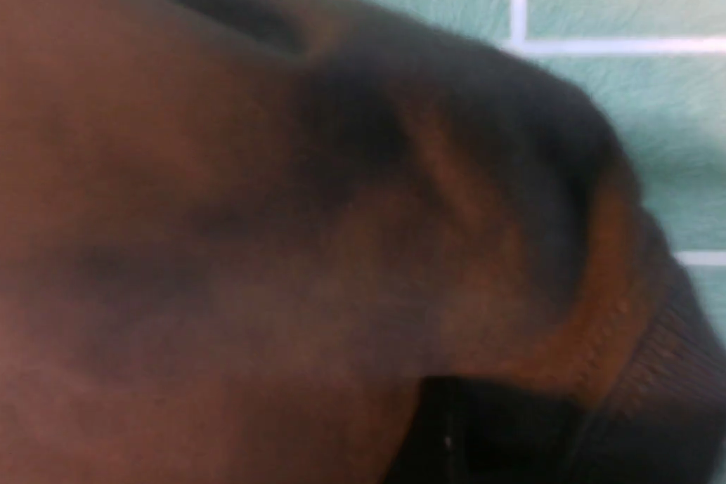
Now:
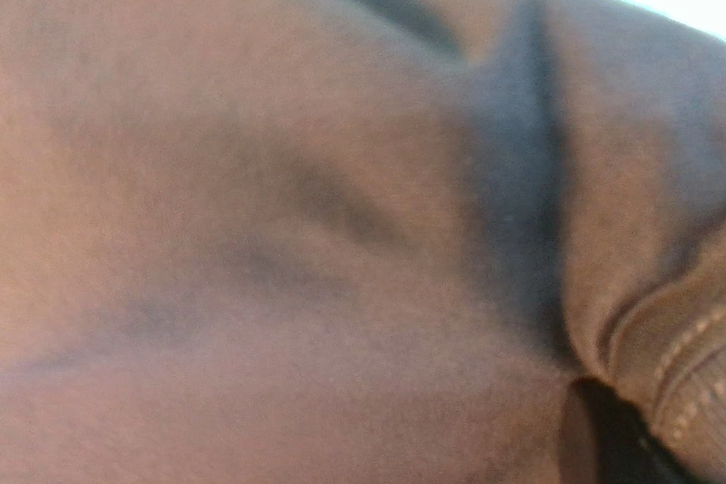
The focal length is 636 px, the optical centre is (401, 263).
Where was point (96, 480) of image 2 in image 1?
out of view
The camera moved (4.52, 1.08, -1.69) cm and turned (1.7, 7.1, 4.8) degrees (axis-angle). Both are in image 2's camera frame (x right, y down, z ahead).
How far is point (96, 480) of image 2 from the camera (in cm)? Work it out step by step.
Match in image 1: out of view, so can't triangulate
Depth by eye ≈ 15.1 cm
